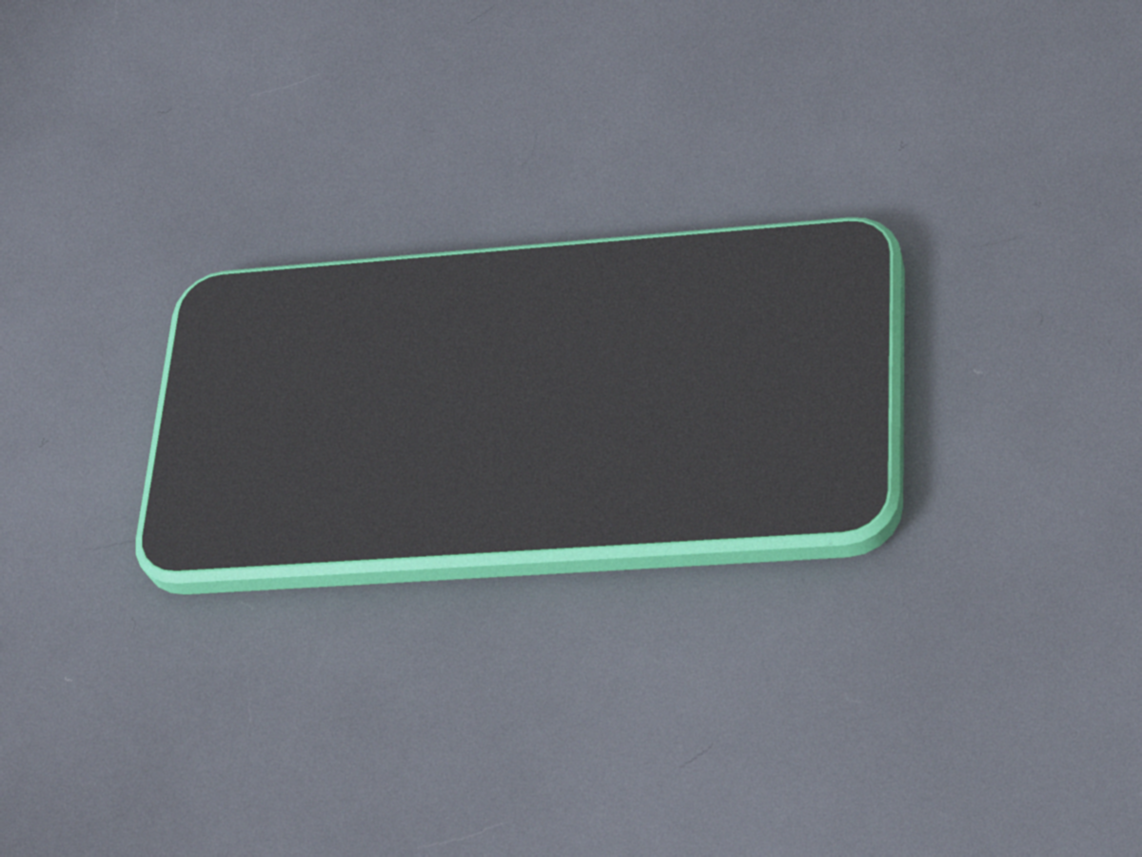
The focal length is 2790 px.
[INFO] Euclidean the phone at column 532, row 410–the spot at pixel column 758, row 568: 6.0 cm
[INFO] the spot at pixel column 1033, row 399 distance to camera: 55.8 cm
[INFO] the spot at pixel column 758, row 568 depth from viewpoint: 55.4 cm
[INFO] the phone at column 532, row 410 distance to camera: 57.6 cm
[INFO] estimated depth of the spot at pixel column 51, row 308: 63.2 cm
